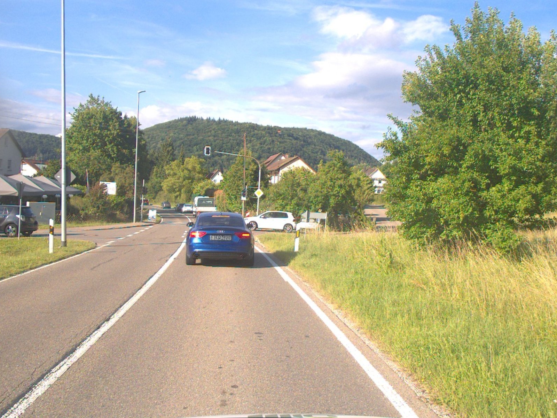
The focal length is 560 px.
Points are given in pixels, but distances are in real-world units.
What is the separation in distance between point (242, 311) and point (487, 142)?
8.12 metres

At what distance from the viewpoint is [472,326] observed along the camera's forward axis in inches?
260

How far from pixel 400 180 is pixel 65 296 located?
978cm

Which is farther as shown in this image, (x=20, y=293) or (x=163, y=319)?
(x=20, y=293)

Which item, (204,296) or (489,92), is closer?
(204,296)

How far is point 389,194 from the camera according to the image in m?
16.1

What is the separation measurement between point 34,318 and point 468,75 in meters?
12.0

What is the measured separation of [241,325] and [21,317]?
3.02 m

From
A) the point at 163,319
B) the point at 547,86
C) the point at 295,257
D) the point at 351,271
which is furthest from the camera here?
the point at 295,257

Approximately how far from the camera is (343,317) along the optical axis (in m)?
8.04

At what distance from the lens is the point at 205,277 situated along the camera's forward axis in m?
12.5

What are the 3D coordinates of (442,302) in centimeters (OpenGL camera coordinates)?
(240, -130, -832)

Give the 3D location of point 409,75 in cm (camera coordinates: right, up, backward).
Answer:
(364, 354, -1569)

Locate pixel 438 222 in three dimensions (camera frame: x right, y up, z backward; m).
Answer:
(4.28, -0.33, -15.20)

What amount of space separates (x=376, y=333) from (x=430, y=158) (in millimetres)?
8071

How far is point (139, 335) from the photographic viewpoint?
21.6 ft

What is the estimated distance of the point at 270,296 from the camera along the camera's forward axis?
9.96 meters

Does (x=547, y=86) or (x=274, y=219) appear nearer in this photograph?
(x=547, y=86)

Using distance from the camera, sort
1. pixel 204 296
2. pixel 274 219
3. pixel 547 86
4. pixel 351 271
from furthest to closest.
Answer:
pixel 274 219 > pixel 547 86 > pixel 351 271 > pixel 204 296

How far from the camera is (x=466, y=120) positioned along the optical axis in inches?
579

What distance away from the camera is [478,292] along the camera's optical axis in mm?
9795

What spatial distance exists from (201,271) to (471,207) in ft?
21.5

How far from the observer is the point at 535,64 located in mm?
14520
